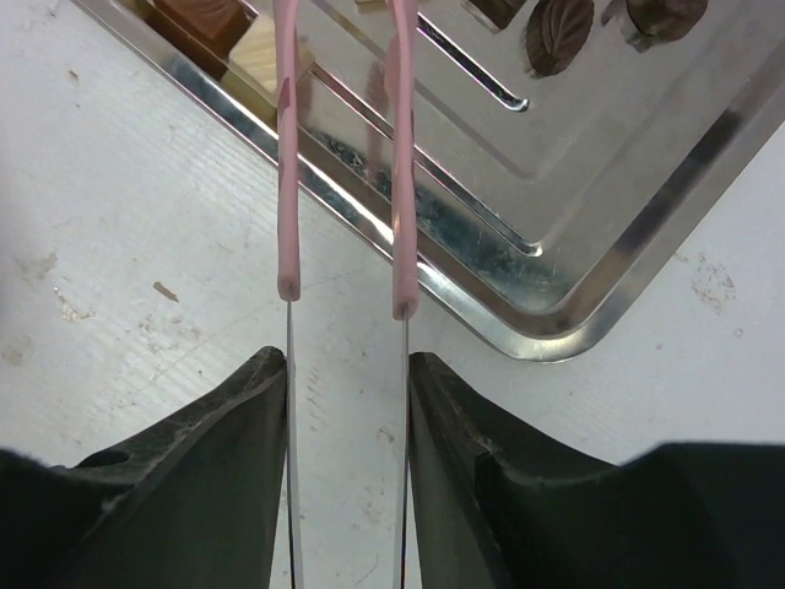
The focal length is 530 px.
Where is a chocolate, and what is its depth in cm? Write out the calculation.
Location: (568, 30)
Endpoints: (526, 38), (586, 38)
Apparent size = 586 - 526 = 60 px
True size ~ 2.4 cm
Distance from the camera = focal length * true size / apparent size = 530 * 2.4 / 60 = 21.2 cm
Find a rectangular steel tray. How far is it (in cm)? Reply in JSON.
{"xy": [579, 162], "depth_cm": 23.6}
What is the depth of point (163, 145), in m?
0.225
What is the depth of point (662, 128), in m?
0.237
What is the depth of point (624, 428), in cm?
24.7
